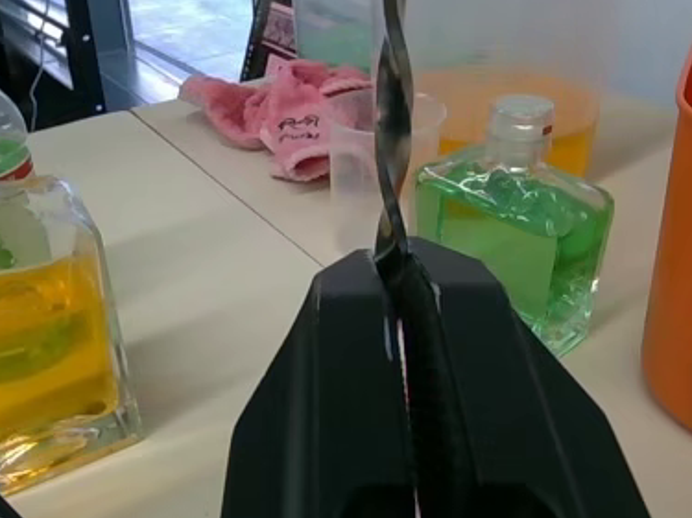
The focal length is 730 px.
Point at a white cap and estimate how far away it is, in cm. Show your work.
Location: (523, 118)
Endpoints: (490, 116), (553, 120)
Apparent size = sqrt((553 - 490)**2 + (120 - 116)**2) = 63 px
Real size ~ 2.9 cm
Depth = focal length * real size / apparent size = 730 * 2.9 / 63 = 33.6 cm
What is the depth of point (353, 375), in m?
0.06
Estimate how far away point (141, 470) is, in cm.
31.1
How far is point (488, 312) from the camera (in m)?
0.07
